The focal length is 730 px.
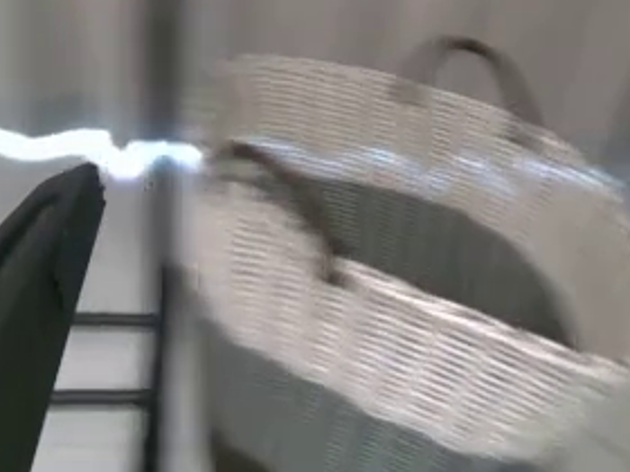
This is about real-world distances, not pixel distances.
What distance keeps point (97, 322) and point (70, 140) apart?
48.5cm

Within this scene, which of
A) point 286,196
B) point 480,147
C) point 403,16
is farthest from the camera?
point 403,16

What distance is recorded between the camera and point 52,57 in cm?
138.0

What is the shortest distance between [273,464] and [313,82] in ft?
1.377

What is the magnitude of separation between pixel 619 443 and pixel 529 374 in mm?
630

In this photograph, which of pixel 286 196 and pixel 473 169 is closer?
pixel 286 196

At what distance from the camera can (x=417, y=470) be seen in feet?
2.085

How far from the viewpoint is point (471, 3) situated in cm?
134.3

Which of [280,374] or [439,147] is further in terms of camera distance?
[439,147]

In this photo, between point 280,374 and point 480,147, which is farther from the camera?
point 480,147

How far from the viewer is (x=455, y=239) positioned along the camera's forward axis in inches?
34.03

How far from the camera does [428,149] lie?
82.9 centimetres

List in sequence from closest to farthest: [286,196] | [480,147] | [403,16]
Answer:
[286,196] < [480,147] < [403,16]

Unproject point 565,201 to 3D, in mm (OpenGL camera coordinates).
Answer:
(257, 37, -738)

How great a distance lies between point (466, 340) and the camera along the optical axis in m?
0.524

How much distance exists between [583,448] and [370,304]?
633 millimetres

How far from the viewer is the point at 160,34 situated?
0.672 meters

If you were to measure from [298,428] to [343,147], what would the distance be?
1.120 feet

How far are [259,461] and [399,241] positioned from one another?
1.027 ft

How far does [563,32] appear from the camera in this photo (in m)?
1.389

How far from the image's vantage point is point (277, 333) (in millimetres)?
627

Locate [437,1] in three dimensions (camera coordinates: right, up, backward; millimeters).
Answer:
(232, 444, -1345)

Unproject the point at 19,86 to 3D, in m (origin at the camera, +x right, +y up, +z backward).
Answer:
(-0.569, 0.290, -1.385)
